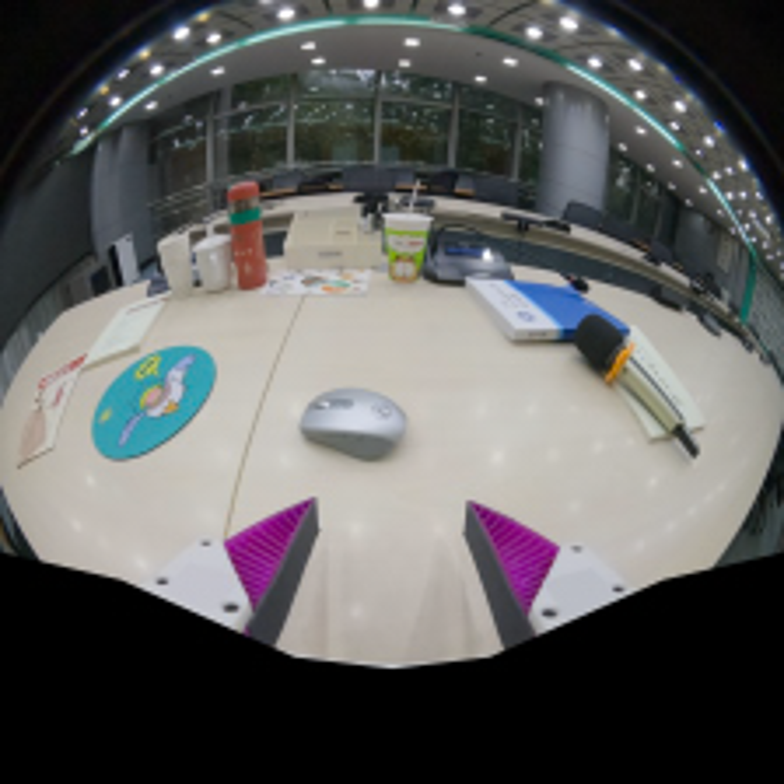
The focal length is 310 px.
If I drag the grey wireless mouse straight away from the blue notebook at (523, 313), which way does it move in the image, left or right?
left

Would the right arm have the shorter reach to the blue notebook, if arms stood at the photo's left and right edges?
yes

